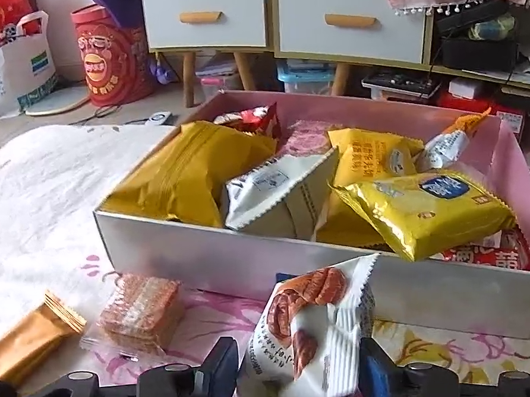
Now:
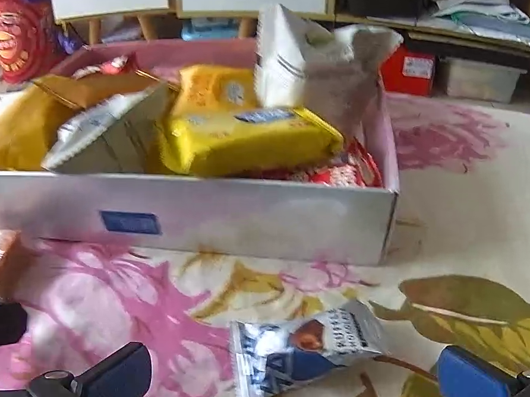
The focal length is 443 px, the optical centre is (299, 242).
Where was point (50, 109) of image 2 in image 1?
[210, 159]
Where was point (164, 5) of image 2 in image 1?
[261, 43]
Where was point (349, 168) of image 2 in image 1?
[513, 251]
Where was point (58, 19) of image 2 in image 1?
[152, 48]
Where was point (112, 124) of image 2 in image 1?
[293, 186]
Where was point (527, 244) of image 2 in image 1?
out of view
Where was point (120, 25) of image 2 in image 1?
[213, 59]
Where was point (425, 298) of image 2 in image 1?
out of view
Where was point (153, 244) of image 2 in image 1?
hidden
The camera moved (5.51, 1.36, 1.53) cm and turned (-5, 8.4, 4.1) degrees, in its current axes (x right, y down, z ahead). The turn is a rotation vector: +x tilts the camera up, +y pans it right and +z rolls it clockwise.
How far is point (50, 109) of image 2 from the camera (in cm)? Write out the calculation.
Match in image 1: (210, 159)
Lens distortion: too large to triangulate
Depth ≈ 22.1 cm
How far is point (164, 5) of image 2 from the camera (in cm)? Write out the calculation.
Match in image 1: (261, 43)
Lens distortion: too large to triangulate
Depth ≈ 97.6 cm
